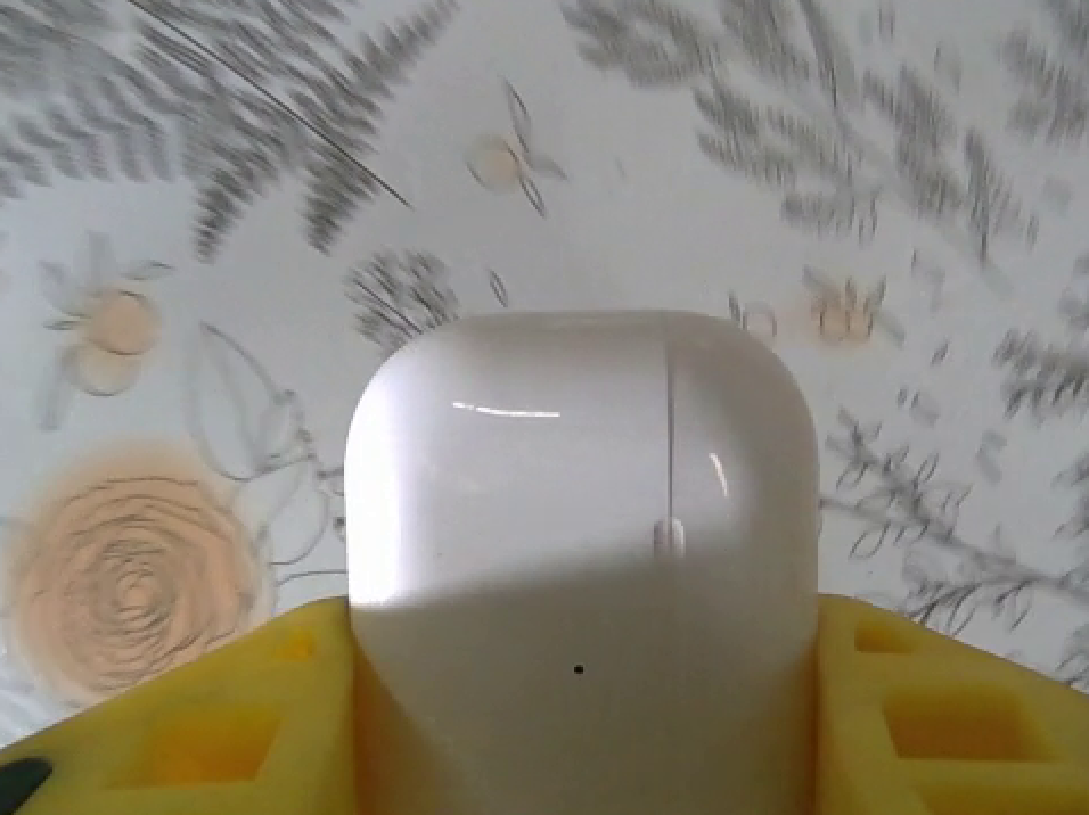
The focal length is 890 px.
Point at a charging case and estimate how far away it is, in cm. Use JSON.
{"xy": [579, 492], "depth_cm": 7.4}
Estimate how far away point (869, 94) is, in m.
0.16
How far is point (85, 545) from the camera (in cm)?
14.1
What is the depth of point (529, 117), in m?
0.15
